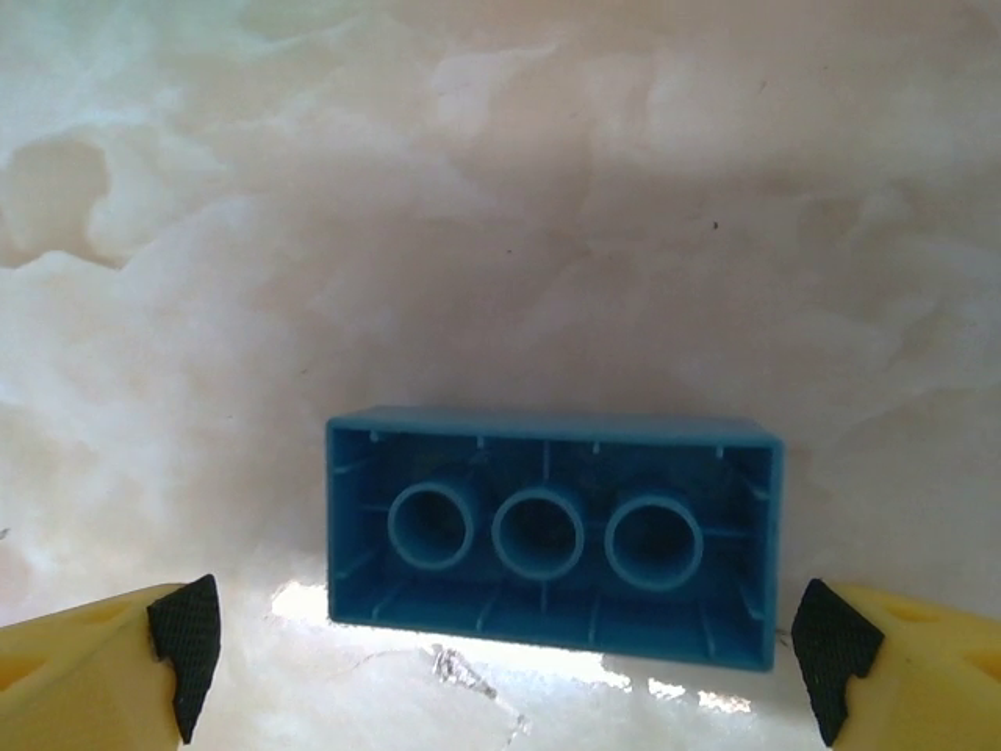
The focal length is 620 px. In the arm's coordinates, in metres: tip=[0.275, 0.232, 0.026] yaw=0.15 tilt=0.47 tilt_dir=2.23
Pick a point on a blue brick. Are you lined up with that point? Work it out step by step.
Blue brick: pixel (551, 540)
Going straight down, the gripper lands at: (504, 614)
Offset right in the image ≈ 0.005 m
Offset up in the image ≈ 0.008 m
Image right, in the arm's axes = (cos(yaw), sin(yaw)) = (cos(0.15), sin(0.15)) = (0.989, 0.149)
Image up, in the arm's axes = (-sin(yaw), cos(yaw)) = (-0.149, 0.989)
Move = offset right * image right + offset up * image up = 0.005 * (0.989, 0.149) + 0.008 * (-0.149, 0.989) = (0.004, 0.009) m
Target = tip + move = (0.275, 0.232) + (0.004, 0.009) = (0.279, 0.241) m
Length of the move = sqrt(0.004^2 + 0.009^2) = 0.010 m
Lined up (within 0.02 m)? 0.010 < 0.02, so yes
